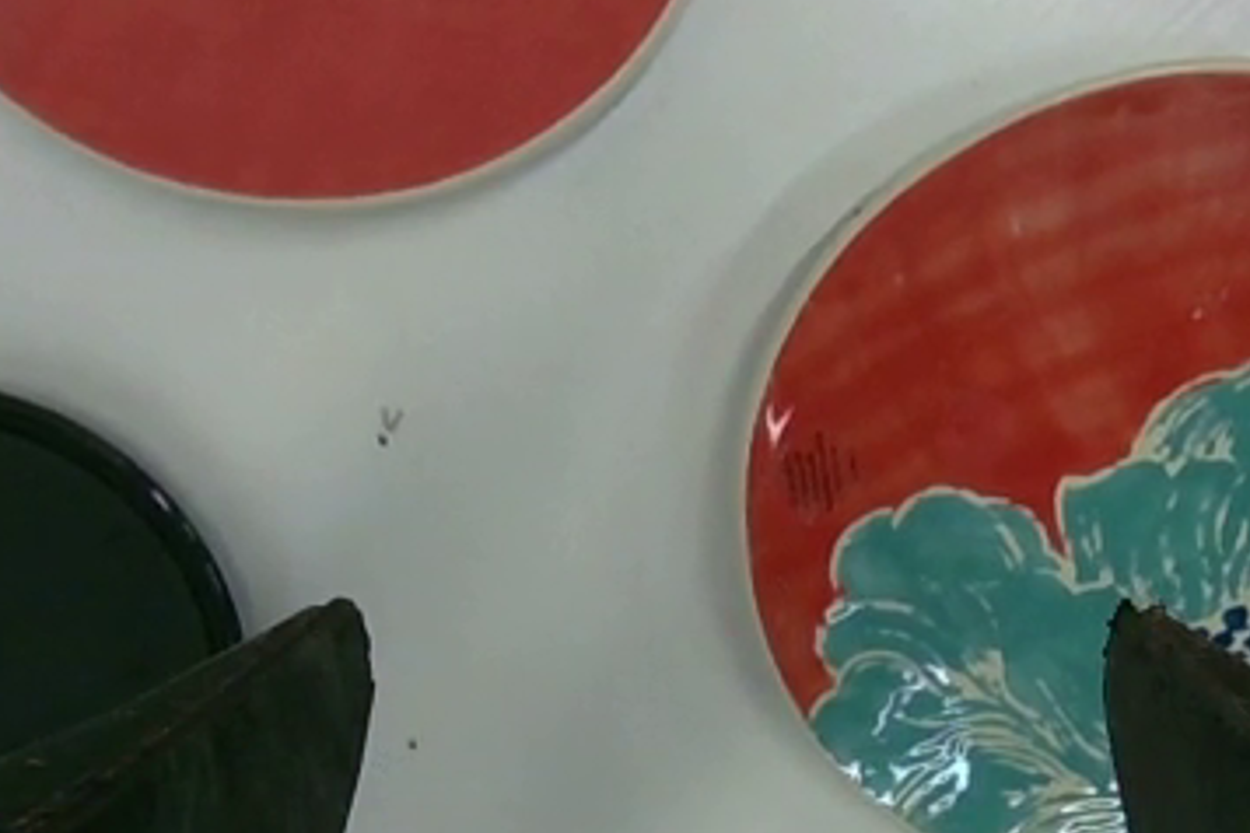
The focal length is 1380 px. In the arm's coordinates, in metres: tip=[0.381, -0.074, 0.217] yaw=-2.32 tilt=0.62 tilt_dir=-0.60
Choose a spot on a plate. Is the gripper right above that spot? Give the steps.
Plate: pixel (1220, 344)
Spot straight below the gripper: (840, 350)
Error right in the picture ≈ 0.092 m
Error up in the picture ≈ 0.000 m
Picture right, in the arm's axes = (cos(yaw), sin(yaw)) = (cos(-2.32), sin(-2.32)) = (-0.681, -0.732)
Picture up, in the arm's axes = (-sin(yaw), cos(yaw)) = (0.732, -0.681)
Move = error right × picture right + error up × picture up = 0.092 × (-0.681, -0.732) + 0.000 × (0.732, -0.681) = (-0.063, -0.067) m
New position = tip + move = (0.381, -0.074) + (-0.063, -0.067) = (0.318, -0.141) m
Length of the move = √((-0.063)² + (-0.067)²) = 0.092 m
Lined up (within 0.02 m)? 0.092 ≥ 0.02, so no
